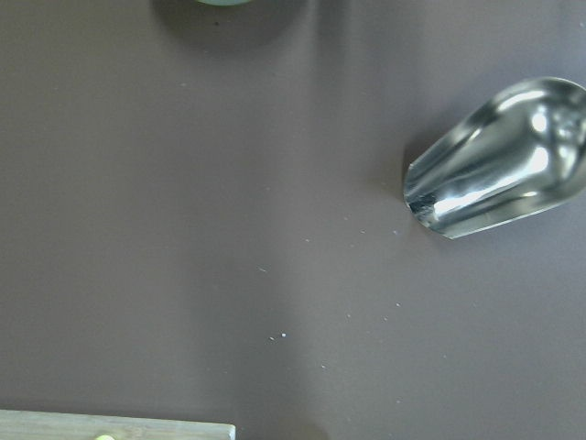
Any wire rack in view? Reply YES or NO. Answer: NO
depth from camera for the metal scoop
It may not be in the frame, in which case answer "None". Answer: 0.336 meters
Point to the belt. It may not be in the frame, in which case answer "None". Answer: None
